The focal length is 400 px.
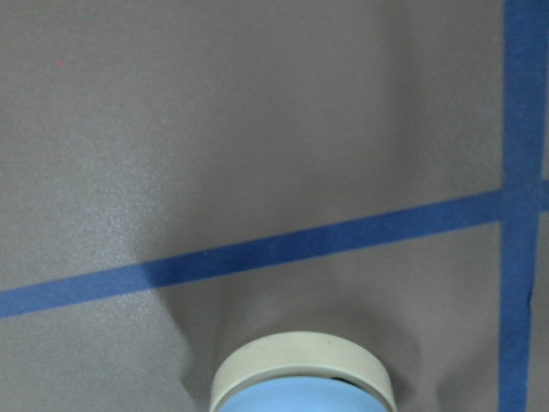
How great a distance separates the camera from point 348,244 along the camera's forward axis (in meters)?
0.119

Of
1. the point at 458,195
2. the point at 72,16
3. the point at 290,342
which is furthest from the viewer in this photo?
the point at 290,342

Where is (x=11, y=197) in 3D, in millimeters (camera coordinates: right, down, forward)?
(-74, -3, 112)

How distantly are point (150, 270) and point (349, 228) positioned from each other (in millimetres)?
63

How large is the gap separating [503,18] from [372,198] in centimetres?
5.2

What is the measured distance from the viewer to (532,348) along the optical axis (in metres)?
0.138

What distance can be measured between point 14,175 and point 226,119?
2.41 inches

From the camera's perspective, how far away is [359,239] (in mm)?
118

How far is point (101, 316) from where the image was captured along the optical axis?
0.133 meters

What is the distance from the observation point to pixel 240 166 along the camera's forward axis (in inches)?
4.21

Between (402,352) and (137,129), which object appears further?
(402,352)

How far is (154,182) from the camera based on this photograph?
110mm

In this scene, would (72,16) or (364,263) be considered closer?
(72,16)

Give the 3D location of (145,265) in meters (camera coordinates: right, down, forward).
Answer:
(-0.040, 0.018, 0.123)

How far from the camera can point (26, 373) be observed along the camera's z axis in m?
0.147

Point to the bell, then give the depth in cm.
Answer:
(303, 373), 12.1 cm

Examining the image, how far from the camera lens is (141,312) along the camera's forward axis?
132mm

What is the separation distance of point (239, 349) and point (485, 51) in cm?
11.3
